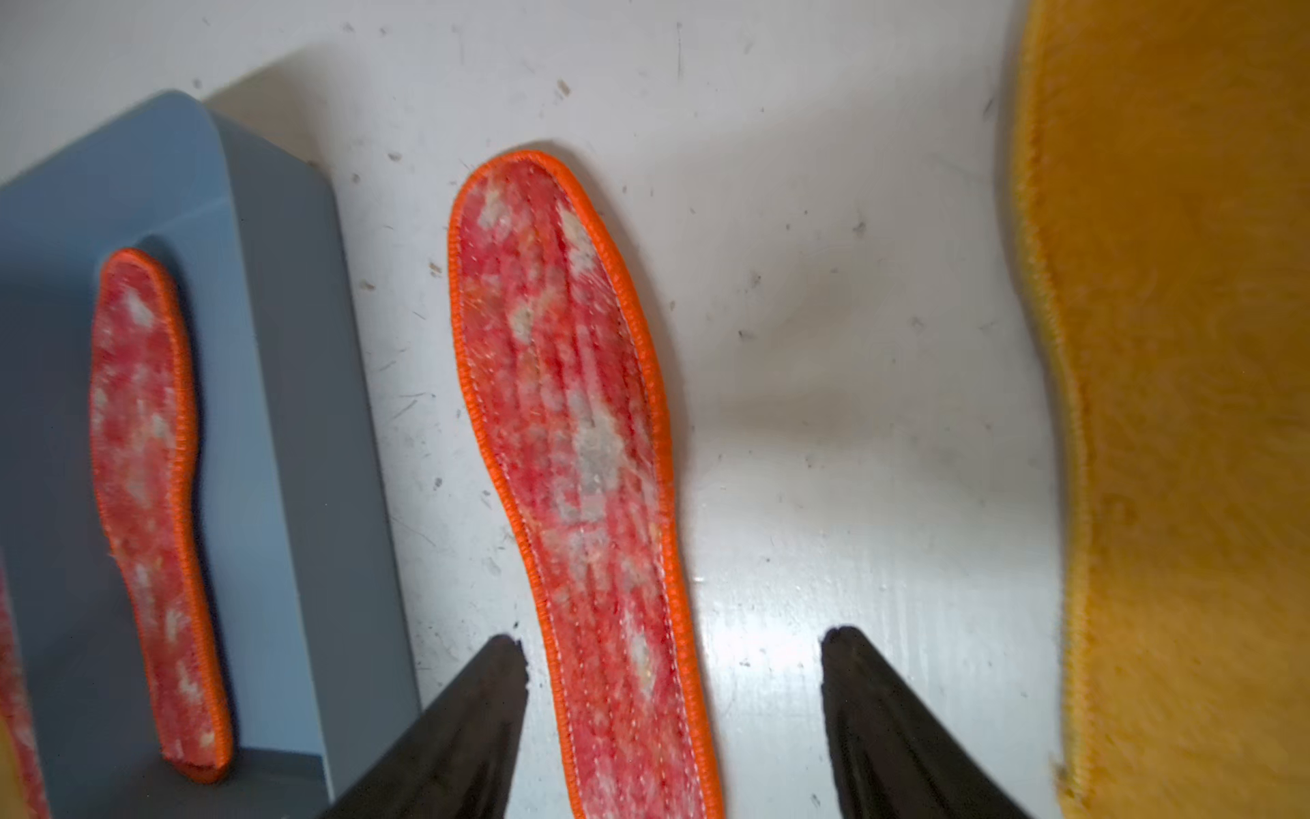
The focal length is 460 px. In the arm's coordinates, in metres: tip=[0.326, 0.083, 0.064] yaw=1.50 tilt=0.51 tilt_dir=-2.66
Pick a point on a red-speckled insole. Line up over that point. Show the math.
Red-speckled insole: pixel (143, 390)
Going straight down, the gripper lands at: (716, 560)
Error right in the image ≈ -0.261 m
Error up in the image ≈ 0.048 m
Image right, in the arm's axes = (cos(yaw), sin(yaw)) = (cos(1.50), sin(1.50)) = (0.071, 0.997)
Image up, in the arm's axes = (-sin(yaw), cos(yaw)) = (-0.997, 0.071)
Move = error right × image right + error up × image up = -0.261 × (0.071, 0.997) + 0.048 × (-0.997, 0.071) = (-0.066, -0.257) m
Target = tip + move = (0.326, 0.083) + (-0.066, -0.257) = (0.260, -0.174) m
Distance to move = √((-0.066)² + (-0.257)²) = 0.265 m
Already lined up (within 0.02 m)? 0.265 ≥ 0.02, so no
